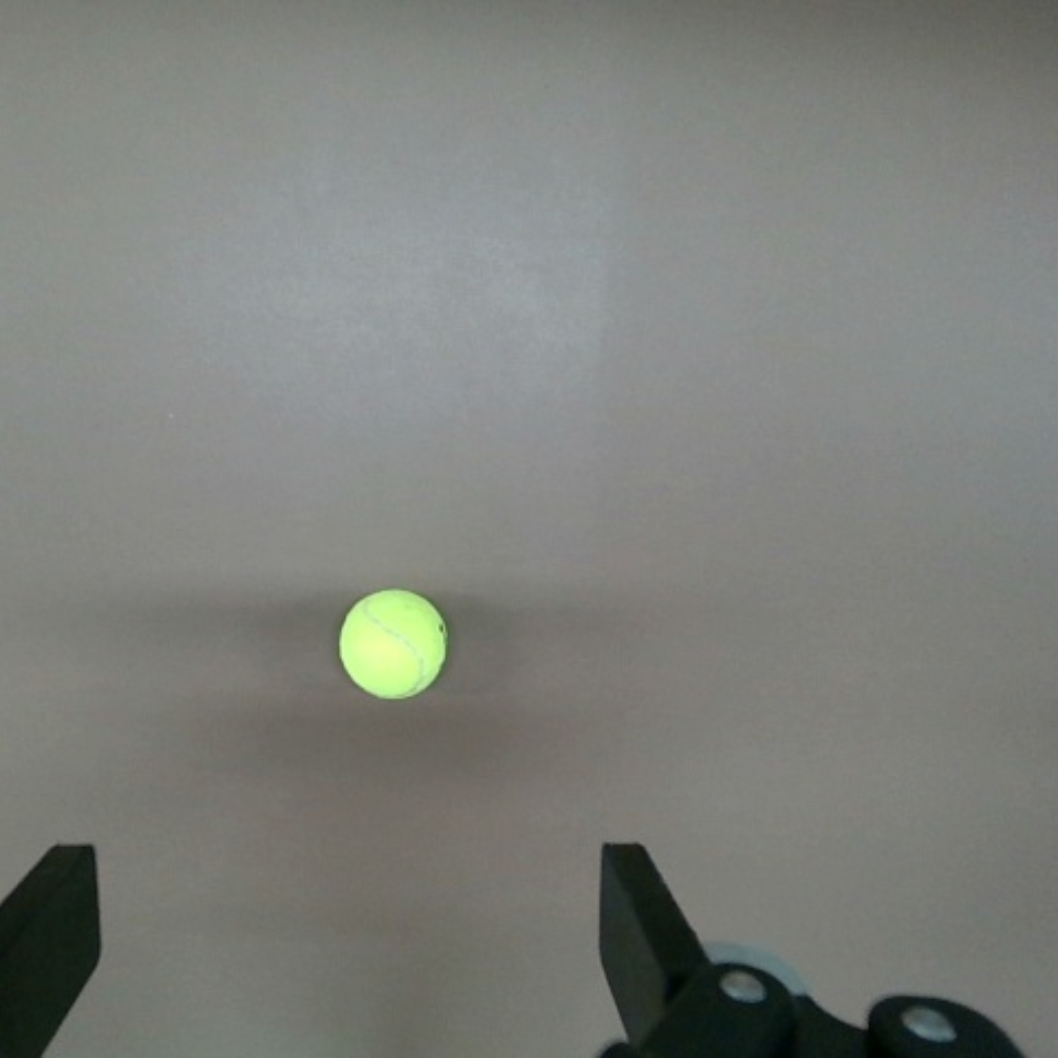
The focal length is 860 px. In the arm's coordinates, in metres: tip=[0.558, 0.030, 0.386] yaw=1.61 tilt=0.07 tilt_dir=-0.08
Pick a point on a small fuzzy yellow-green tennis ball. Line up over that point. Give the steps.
Small fuzzy yellow-green tennis ball: at (391, 633)
Spot straight below the gripper: (395, 538)
Error right in the image ≈ -0.001 m
Error up in the image ≈ -0.038 m
Image right, in the arm's axes = (cos(yaw), sin(yaw)) = (cos(1.61), sin(1.61)) = (-0.039, 0.999)
Image up, in the arm's axes = (-sin(yaw), cos(yaw)) = (-0.999, -0.039)
Move = error right × image right + error up × image up = -0.001 × (-0.039, 0.999) + (-0.038) × (-0.999, -0.039) = (0.038, 0.000) m
New position = tip + move = (0.558, 0.030) + (0.038, 0.000) = (0.596, 0.030) m
Distance to move = √(0.038² + 0.000²) = 0.038 m
Already lined up (within 0.02 m)? 0.038 ≥ 0.02, so no
